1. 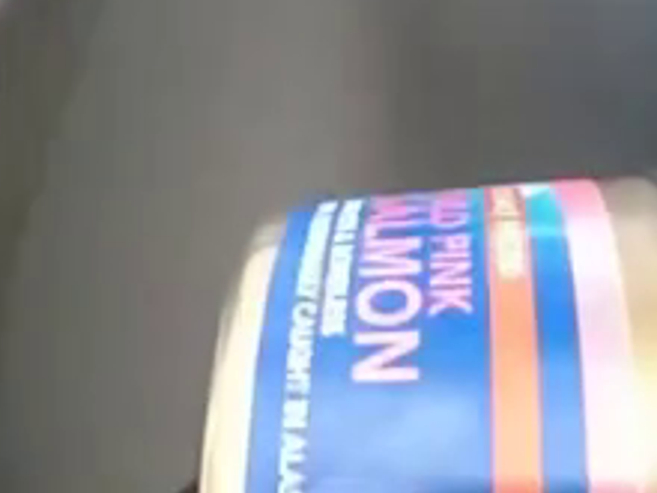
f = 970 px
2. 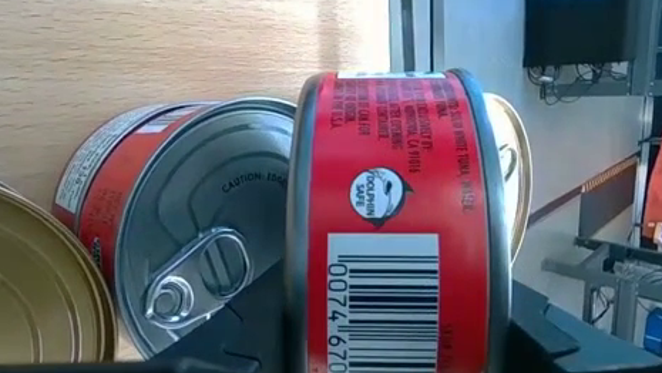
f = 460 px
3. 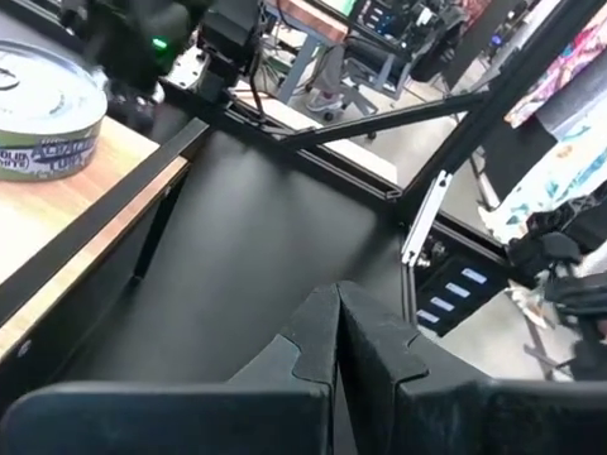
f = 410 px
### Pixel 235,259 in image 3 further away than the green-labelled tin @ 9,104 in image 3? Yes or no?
yes

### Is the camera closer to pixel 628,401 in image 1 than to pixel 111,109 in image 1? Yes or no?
yes

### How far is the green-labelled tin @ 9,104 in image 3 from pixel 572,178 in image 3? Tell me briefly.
Roughly 318.2 cm.

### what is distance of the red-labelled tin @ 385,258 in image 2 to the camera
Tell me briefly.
Estimated at 7.3 cm.

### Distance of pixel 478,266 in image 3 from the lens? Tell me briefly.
Approximately 71.0 cm.

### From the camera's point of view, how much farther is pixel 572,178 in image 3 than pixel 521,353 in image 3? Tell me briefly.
by 58.1 cm

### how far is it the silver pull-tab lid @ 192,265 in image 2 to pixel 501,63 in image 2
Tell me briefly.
approx 239.6 cm

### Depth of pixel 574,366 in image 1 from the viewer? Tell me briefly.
It's roughly 8.0 cm from the lens.

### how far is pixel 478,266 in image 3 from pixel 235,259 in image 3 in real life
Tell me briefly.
Straight line: 45.9 cm.

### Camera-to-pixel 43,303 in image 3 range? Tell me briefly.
17.4 cm or so.

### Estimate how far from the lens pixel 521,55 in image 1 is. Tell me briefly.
22.2 cm.

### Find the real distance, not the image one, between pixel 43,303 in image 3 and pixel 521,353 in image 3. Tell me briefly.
241.1 cm

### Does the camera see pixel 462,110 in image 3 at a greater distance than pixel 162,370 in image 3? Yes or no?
yes

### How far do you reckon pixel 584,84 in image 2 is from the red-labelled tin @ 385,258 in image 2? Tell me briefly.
Just about 285.9 cm.

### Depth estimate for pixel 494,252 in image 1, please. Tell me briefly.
Depth: 9.1 cm.

